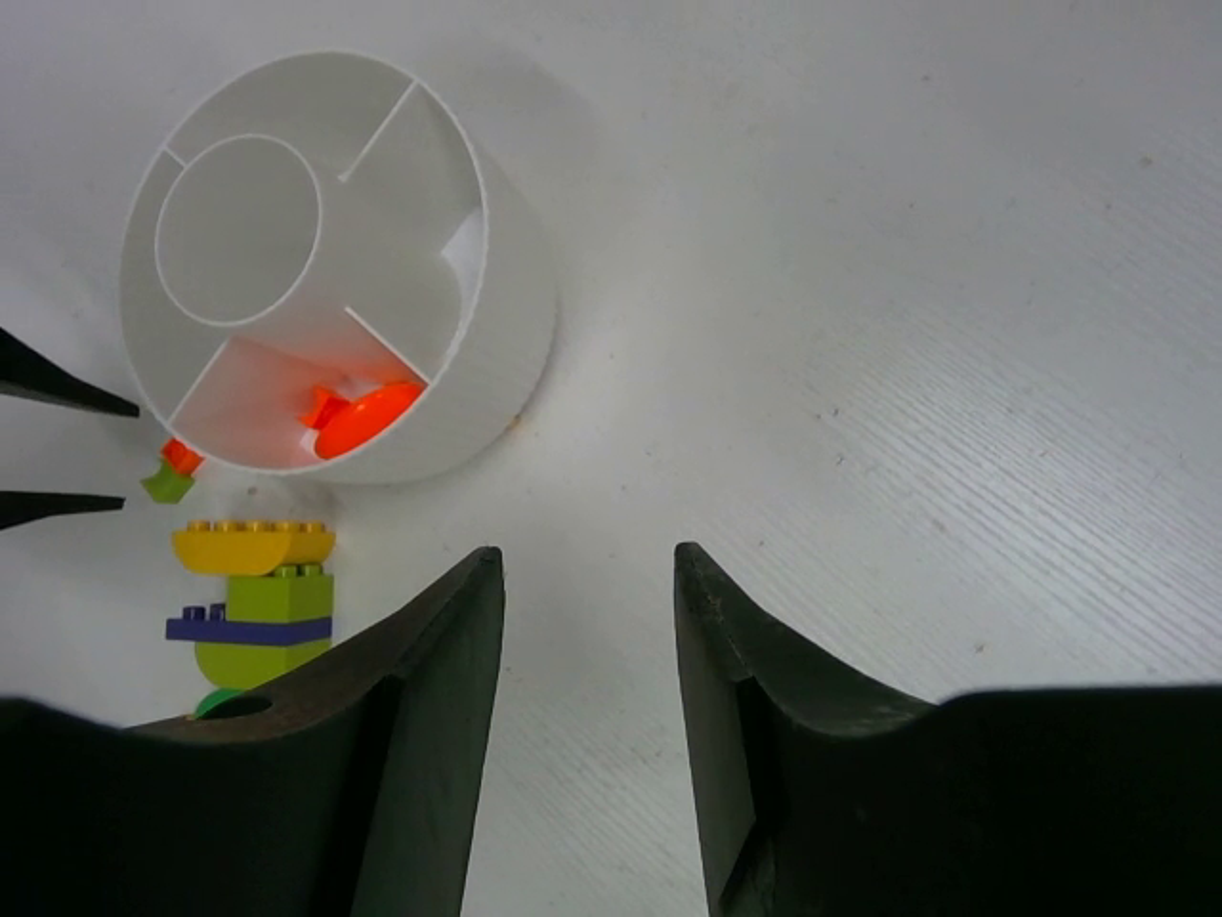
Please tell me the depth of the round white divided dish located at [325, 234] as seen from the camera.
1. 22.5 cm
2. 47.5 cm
1.

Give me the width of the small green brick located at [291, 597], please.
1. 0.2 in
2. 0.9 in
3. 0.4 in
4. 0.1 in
2.

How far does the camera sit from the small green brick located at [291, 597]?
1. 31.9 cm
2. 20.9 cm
1.

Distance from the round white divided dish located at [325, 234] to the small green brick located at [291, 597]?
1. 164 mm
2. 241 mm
1.

